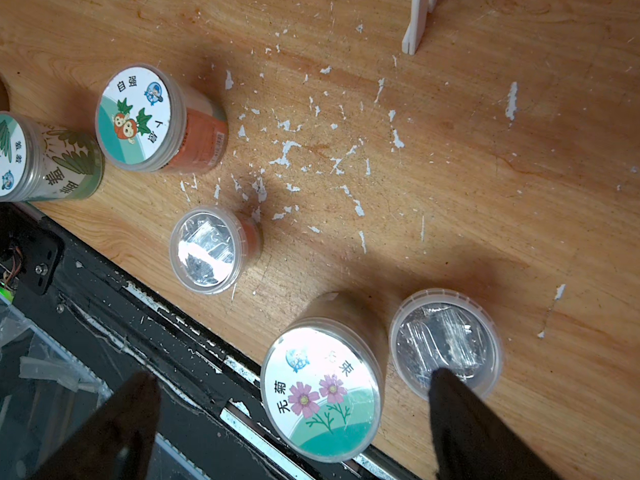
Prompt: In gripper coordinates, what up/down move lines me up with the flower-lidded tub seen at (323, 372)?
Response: down 113 mm

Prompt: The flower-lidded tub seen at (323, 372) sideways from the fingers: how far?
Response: right 20 mm

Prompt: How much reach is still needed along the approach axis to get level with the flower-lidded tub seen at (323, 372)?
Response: 92 mm

